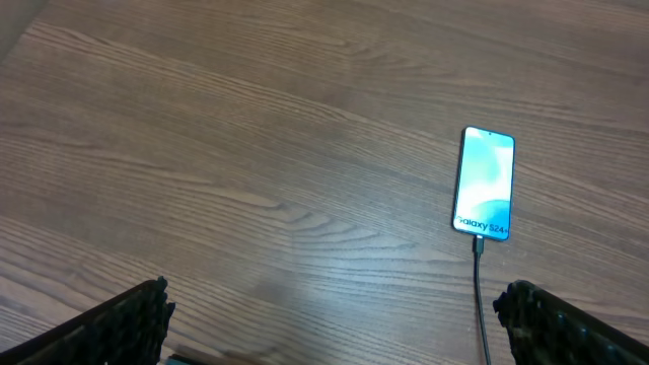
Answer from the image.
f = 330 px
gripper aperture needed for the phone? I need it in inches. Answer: 3 inches
